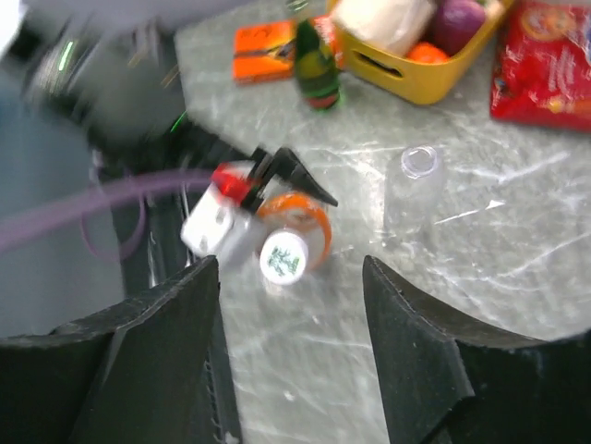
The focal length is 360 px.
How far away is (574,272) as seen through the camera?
18.06 inches

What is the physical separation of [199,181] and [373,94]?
0.45 meters

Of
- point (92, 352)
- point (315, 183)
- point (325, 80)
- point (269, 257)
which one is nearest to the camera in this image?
point (92, 352)

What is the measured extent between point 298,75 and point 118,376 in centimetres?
49.9

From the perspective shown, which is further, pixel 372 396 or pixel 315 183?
pixel 372 396

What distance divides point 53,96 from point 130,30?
565mm

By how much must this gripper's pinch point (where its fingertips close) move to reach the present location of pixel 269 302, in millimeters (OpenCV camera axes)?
(-43, 100, 377)

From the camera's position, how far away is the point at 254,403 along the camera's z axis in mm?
494

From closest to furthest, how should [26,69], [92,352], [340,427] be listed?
[92,352] < [26,69] < [340,427]

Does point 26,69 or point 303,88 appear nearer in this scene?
point 26,69

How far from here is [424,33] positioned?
49.9 centimetres

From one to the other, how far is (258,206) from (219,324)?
0.35 meters

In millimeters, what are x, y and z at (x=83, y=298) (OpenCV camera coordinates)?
(-355, 127, 584)

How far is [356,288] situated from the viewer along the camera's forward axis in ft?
1.66

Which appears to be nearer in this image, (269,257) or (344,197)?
(269,257)

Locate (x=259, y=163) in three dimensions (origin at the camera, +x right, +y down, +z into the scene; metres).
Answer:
(-0.032, -0.043, 0.277)

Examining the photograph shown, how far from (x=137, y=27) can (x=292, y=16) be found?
0.31m

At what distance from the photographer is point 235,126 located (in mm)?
617

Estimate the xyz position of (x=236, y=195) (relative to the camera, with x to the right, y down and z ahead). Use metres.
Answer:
(-0.040, -0.015, 0.220)

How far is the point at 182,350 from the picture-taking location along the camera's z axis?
4.20 inches

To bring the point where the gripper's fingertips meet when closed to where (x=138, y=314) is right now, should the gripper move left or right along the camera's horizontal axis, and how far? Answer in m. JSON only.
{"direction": "left", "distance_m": 0.034}

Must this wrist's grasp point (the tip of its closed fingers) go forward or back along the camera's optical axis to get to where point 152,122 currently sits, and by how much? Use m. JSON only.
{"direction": "forward", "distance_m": 0.116}

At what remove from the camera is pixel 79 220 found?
0.63 metres

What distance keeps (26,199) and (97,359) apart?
30.16 inches

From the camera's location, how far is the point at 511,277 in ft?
1.55

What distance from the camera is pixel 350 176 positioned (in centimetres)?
55.2

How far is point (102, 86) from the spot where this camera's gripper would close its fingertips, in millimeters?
198
